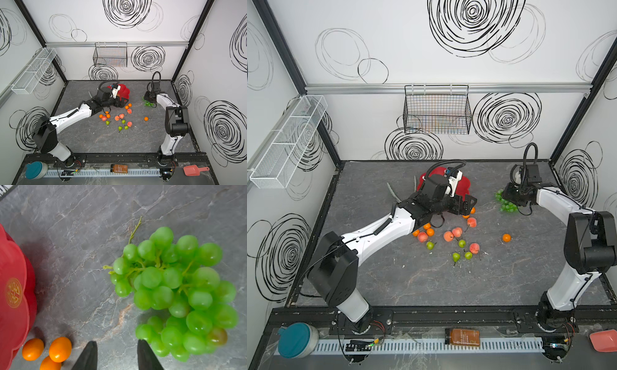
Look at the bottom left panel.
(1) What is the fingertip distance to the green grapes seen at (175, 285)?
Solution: 7.1 cm.
